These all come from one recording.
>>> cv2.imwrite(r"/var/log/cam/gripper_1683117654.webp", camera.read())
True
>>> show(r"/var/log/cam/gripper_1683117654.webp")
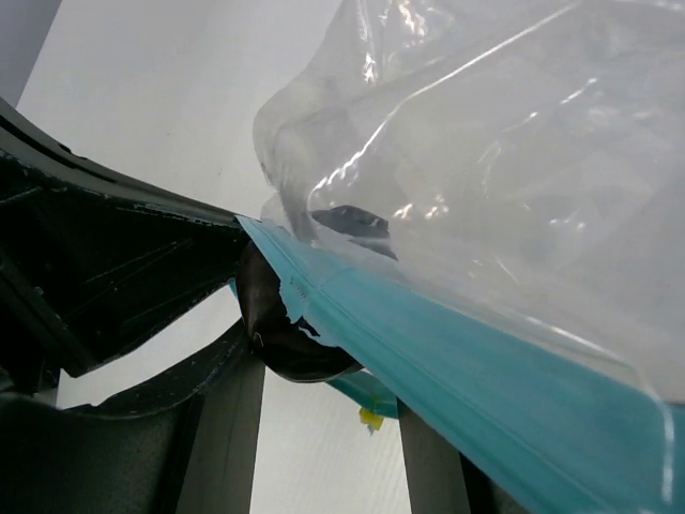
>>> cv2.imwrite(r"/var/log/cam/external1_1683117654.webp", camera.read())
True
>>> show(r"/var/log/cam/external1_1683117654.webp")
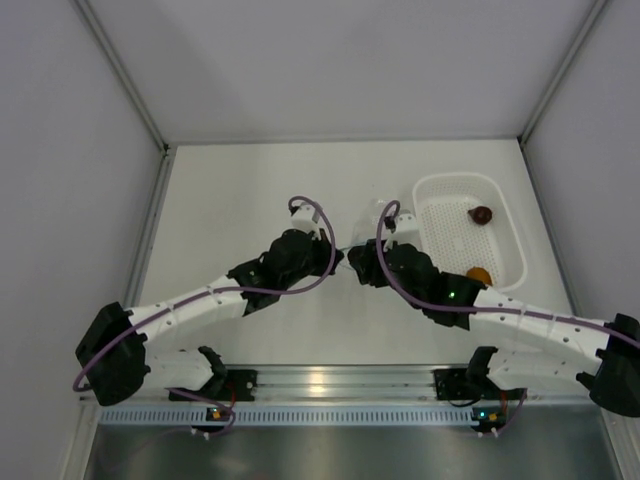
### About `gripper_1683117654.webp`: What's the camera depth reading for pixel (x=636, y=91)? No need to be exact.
About 29 cm from the camera.

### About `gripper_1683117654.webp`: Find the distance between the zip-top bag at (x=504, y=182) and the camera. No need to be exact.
Roughly 30 cm.

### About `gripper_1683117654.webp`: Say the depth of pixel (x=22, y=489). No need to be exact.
The camera is 6 cm from pixel (x=22, y=489).

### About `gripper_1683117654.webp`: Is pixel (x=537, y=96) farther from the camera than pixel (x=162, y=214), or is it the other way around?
Pixel (x=537, y=96).

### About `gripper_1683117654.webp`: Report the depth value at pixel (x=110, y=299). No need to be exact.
It's roughly 14 cm from the lens.

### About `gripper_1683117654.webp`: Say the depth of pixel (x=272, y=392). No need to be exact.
Pixel (x=272, y=392) sits about 33 cm away.

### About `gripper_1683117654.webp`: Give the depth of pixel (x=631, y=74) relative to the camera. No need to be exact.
Roughly 29 cm from the viewpoint.

